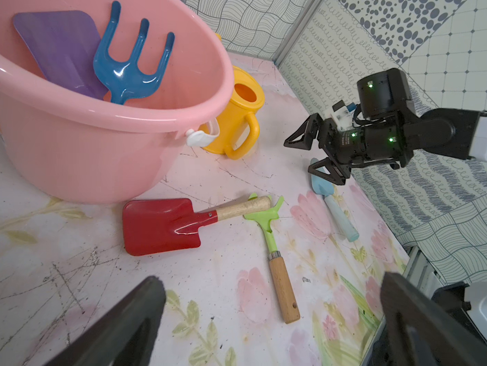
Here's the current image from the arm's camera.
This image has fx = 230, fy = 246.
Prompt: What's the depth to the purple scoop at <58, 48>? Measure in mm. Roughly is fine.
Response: 243 millimeters

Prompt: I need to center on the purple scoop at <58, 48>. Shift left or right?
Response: Left

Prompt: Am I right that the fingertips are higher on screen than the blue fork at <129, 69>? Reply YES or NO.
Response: NO

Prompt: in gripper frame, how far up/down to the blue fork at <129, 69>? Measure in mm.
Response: Up by 49 millimeters

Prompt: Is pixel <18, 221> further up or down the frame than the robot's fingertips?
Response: Up

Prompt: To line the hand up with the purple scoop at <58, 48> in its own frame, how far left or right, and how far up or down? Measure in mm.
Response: Left by 226 millimeters and up by 73 millimeters

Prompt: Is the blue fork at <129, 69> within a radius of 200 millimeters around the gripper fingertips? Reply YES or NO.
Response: NO

